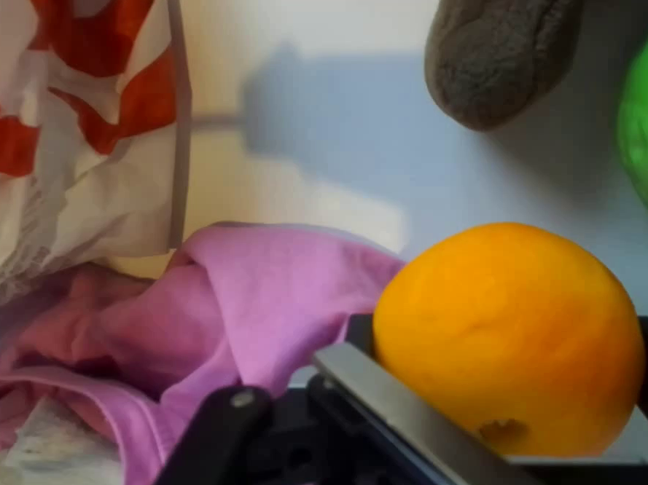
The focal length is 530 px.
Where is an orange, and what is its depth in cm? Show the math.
Pixel: (511, 314)
Edges: (413, 259), (629, 416)
Size in pixels = √((629 - 413)² + (416 - 259)²) = 267 px
Physical size ≈ 6.6 cm
Depth = focal length × physical size / size in pixels = 530 × 6.6 / 267 = 13.1 cm
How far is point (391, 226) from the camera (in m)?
0.21
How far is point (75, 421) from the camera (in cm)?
21.3
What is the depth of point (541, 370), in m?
0.12
